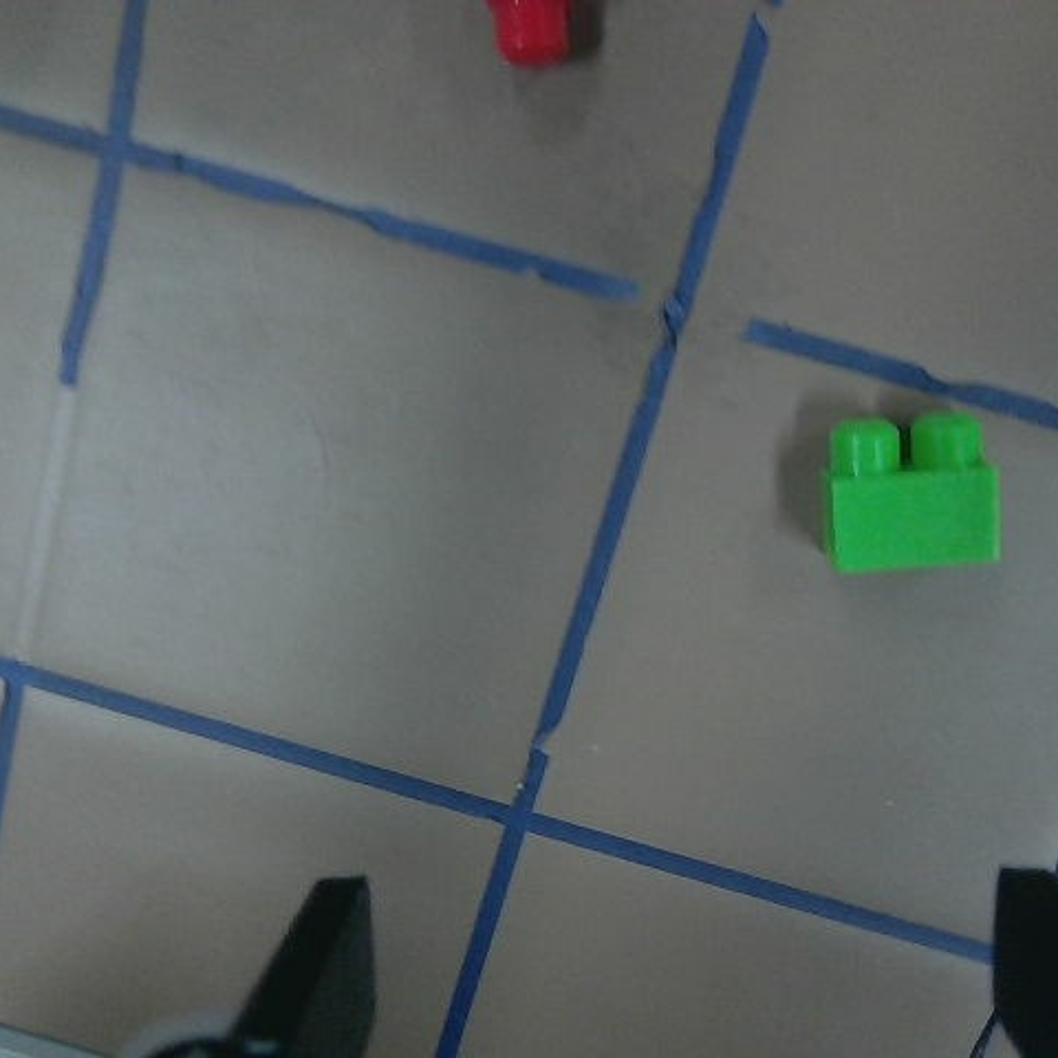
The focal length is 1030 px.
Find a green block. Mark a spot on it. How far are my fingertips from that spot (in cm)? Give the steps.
Where the fingertips would meet: pixel (677, 898), depth: about 16.0 cm
Green block: pixel (911, 497), depth: about 39.6 cm
Ahead = object depth - fingertip depth = 39.6 - 16.0 = 23.6 cm
Right of the fingertips: about 10.8 cm
Down from the fingertips: about -7.0 cm
Total distance = sqrt(ahead^2 + right^2 + down^2) = sqrt(23.6^2 + 10.8^2 + (-7.0)^2) = 26.9 cm
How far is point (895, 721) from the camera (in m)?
0.450
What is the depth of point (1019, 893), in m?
0.137
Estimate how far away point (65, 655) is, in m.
0.467
